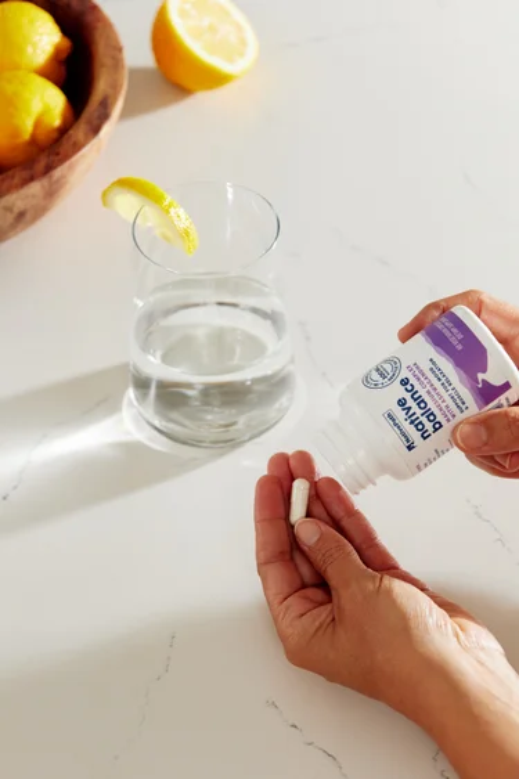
Q1. What's the distance to the white capsule from the camera position?
A1. Approximately 26.6 inches

Q2. What's the distance to the glass of water at <211, 323> from the camera position?
A2. Approximately 28.9 inches

Q3. What's the distance to the point at <298, 125> from the camera position?
A3. Approximately 34.8 inches

Q4. What's the distance to the point at <343, 139> from the camera position?
A4. Approximately 34.6 inches

Q5. What's the distance to the point at <40, 150> from the camera position?
A5. Approximately 30.6 inches

Q6. What's the distance to the point at <433, 378> from the camera position?
A6. Approximately 24.8 inches

Q7. Please determine how far apart the white capsule at <299, 500> and the glass of water at <211, 323> are.
A7. Approximately 4.3 inches

Q8. Next, the distance between the point at <40, 150> and the point at <433, 378>.
A8. Approximately 10.4 inches

